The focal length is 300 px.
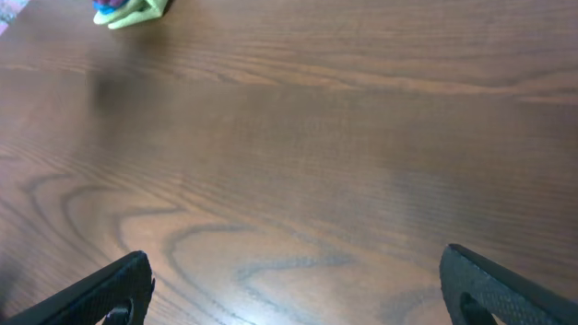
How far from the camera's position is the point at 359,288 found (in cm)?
25.2

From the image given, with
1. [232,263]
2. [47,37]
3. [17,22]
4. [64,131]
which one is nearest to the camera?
[232,263]

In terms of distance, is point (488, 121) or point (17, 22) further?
point (17, 22)

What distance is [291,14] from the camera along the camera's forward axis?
1.394ft

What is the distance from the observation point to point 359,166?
298 millimetres

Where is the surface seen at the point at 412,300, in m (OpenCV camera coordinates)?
(0.098, 0.110, 0.236)

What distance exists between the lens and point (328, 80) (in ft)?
1.16

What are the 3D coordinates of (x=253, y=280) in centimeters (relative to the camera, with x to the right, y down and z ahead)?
(-3.3, 11.2, 28.5)

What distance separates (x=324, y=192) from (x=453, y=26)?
0.773 ft

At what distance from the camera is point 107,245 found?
0.36 meters

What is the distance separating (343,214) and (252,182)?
10.7 cm

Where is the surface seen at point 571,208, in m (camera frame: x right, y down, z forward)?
(0.216, 0.035, 0.227)

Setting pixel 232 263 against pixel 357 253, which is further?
pixel 232 263

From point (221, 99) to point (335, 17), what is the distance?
18.7 centimetres

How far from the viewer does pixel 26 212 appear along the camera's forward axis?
43.5 centimetres

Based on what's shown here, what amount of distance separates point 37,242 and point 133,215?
161 millimetres

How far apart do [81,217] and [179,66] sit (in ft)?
0.83

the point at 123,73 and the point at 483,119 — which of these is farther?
the point at 123,73

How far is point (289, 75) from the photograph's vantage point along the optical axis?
37.8 centimetres

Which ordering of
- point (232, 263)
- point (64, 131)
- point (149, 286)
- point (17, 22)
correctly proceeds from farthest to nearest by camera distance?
point (17, 22), point (64, 131), point (232, 263), point (149, 286)

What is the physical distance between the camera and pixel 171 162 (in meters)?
0.38

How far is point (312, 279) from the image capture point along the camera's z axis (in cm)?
26.8

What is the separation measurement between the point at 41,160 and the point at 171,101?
0.25m
